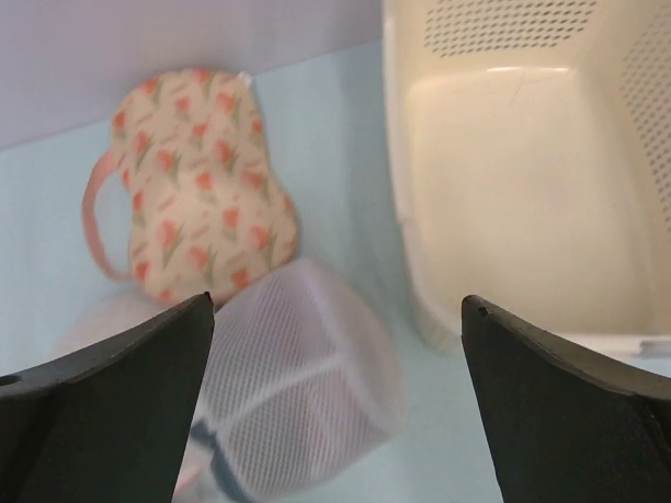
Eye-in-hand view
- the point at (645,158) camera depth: 42.8 centimeters
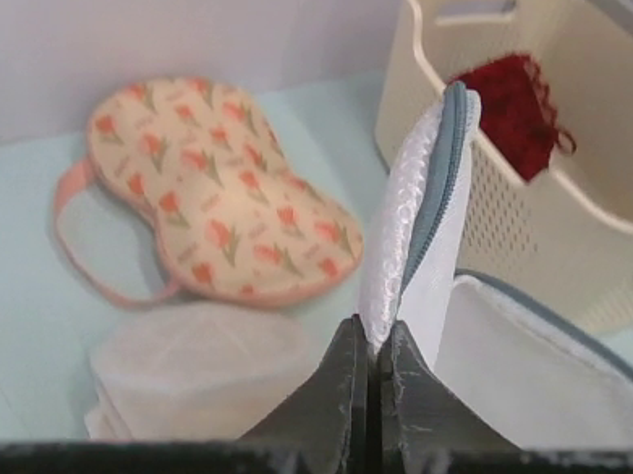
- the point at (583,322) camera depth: 54.1 centimeters
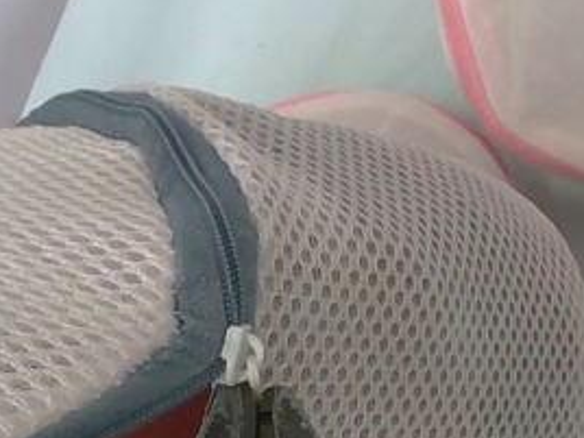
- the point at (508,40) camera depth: 30.9 centimeters
